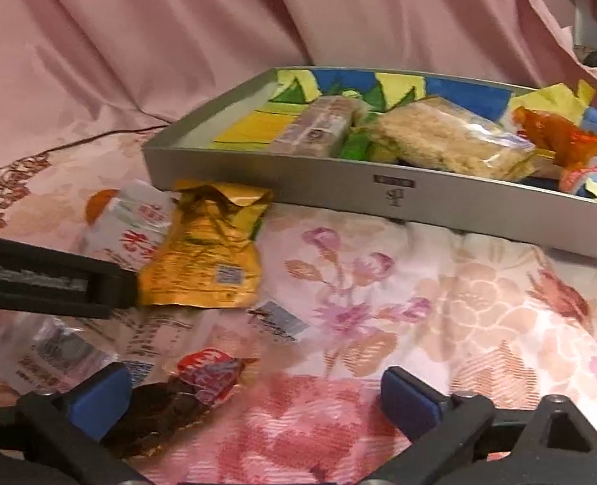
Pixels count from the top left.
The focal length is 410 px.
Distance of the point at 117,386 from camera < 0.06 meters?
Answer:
No
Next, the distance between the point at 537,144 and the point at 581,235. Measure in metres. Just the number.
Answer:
0.084
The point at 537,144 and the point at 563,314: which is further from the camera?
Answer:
point at 537,144
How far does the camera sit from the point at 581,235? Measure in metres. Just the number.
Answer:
0.197
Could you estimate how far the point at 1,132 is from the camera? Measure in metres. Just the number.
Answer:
0.415
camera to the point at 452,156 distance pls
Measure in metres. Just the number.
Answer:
0.234
